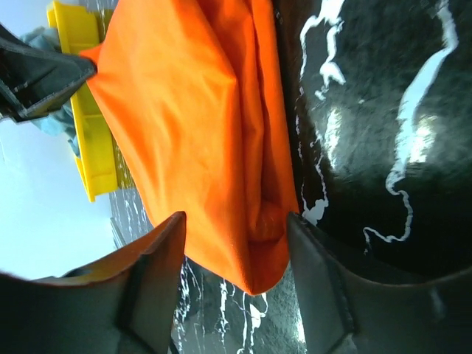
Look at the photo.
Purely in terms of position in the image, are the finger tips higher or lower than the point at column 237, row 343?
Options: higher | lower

higher

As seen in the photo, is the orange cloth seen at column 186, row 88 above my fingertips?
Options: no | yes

yes

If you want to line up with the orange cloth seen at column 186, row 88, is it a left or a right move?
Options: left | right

left

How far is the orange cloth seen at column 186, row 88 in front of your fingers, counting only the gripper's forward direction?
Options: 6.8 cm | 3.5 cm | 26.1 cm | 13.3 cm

6.8 cm

